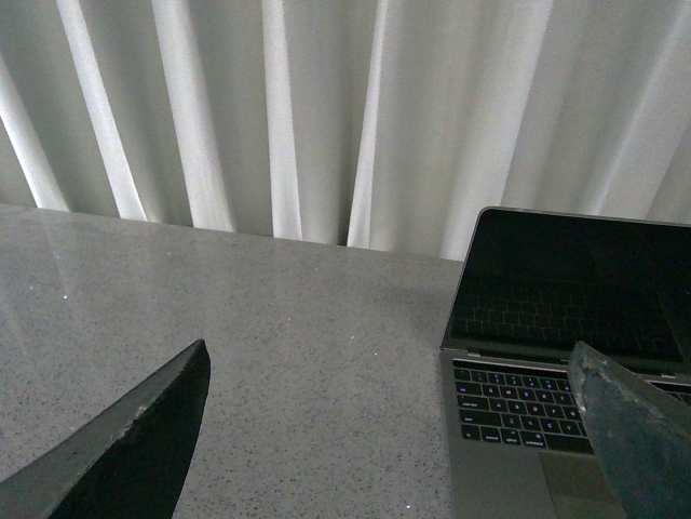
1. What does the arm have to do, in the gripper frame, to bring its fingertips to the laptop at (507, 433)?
right 14.9 cm, then down 27.7 cm, then forward 20.0 cm
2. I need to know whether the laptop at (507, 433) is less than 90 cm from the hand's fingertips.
yes
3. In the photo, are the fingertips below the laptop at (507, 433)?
no
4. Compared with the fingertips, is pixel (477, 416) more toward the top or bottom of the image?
bottom
